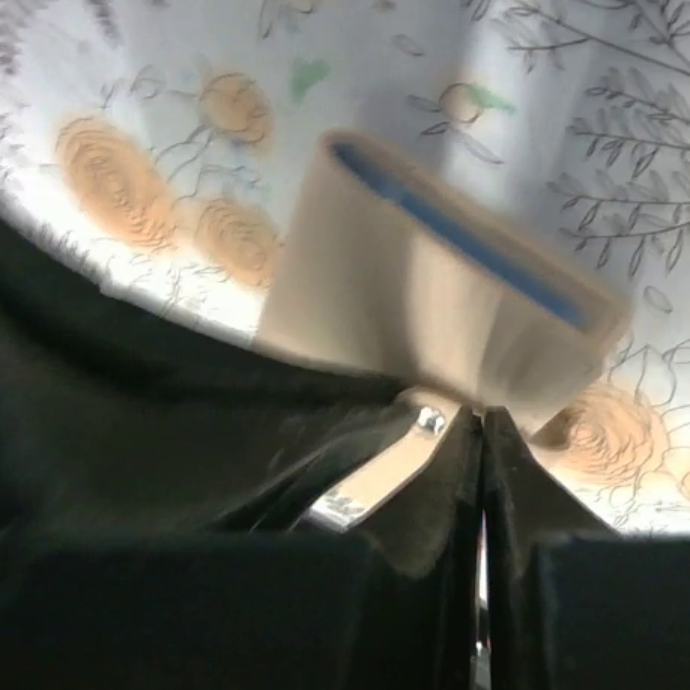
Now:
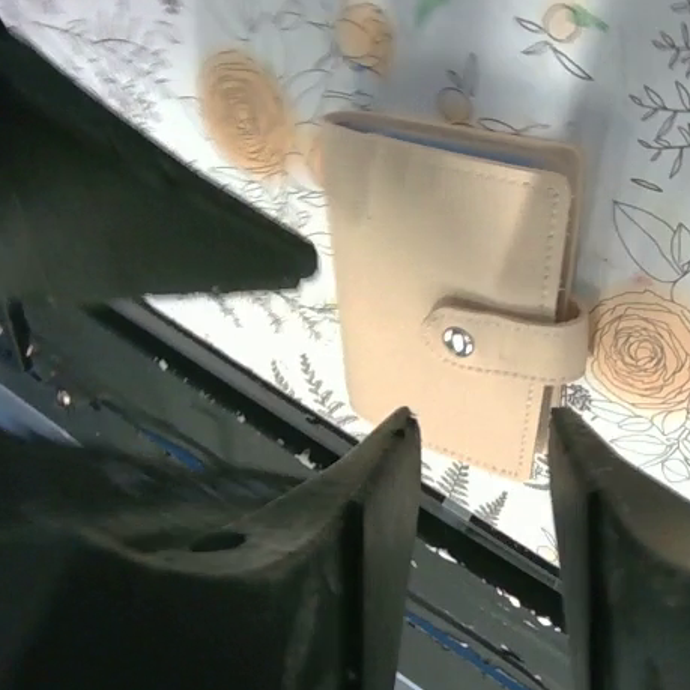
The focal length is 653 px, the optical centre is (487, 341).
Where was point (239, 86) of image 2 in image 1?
[106, 156]
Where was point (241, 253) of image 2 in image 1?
moved
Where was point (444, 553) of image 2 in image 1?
hidden
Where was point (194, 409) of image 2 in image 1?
hidden
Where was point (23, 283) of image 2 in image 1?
moved
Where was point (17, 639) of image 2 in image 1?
on the gripper
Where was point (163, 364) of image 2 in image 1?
hidden
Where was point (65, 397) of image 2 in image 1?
out of view
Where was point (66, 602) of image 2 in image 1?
on the gripper
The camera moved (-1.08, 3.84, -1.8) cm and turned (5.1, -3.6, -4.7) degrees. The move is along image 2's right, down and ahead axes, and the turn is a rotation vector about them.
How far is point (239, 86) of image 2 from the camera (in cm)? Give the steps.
In image 1: (106, 156)
Lens distortion: small
With the camera's turn undone = (106, 156) rotated by (-5.1, 3.6, 4.7) degrees = (180, 195)
Disparity in y = 195 - 86 = 109 px
Pixels from centre = 195 - 341 = -146 px
Depth = (focal length * move down - pixels from centre * move ahead) / disparity = (653 * 3.84 - (-146) * (-1.8)) / 109 = (2507.52 - 262.8) / 109 = 2244.72 / 109 = 20.6 cm
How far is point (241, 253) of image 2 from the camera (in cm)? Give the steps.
In image 1: it moved, so can't triangulate
Depth by eye ~ 15.6 cm
